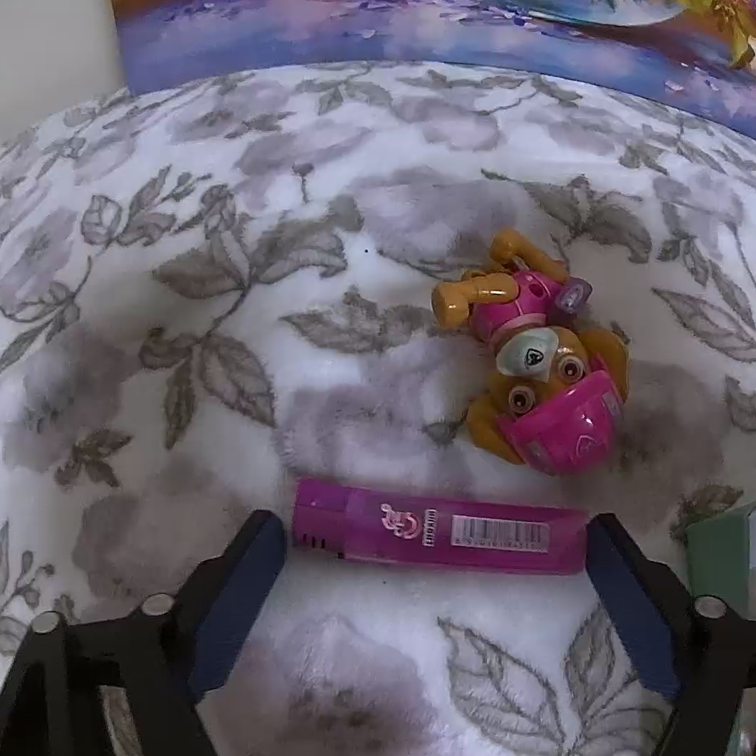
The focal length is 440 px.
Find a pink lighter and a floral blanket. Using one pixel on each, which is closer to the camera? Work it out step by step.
Pink lighter: at (441, 534), depth ≈ 10.6 cm
Floral blanket: at (209, 321), depth ≈ 13.7 cm
Compare the depths: 10.6 < 13.7
Closer: pink lighter
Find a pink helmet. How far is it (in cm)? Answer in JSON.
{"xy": [568, 428], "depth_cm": 9.9}
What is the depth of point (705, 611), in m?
0.065
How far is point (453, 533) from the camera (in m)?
0.107
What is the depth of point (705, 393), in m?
0.137
